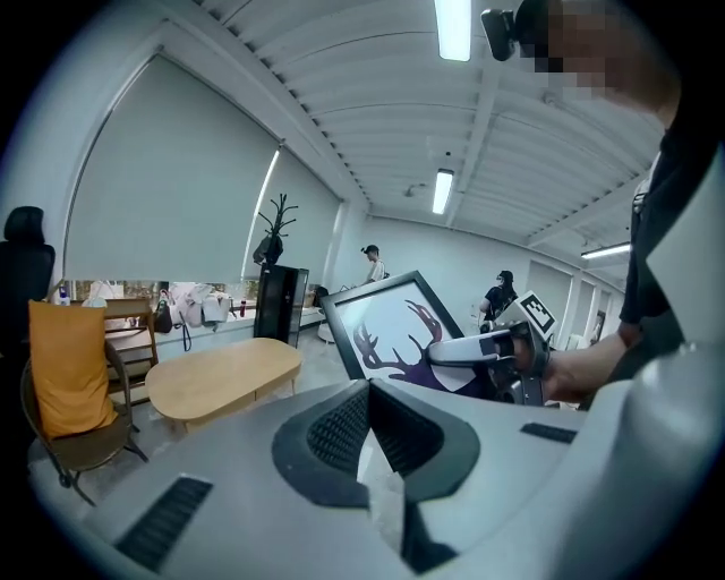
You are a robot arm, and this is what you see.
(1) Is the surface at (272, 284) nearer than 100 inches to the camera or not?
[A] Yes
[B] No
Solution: [A] Yes
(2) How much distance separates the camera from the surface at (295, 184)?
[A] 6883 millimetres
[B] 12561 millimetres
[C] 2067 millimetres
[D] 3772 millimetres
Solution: [C] 2067 millimetres
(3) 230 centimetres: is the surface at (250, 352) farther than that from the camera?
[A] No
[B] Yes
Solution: [A] No
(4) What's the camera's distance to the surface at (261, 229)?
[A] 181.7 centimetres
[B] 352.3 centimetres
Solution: [A] 181.7 centimetres
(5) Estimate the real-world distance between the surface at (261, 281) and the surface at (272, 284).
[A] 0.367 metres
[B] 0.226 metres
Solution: [B] 0.226 metres
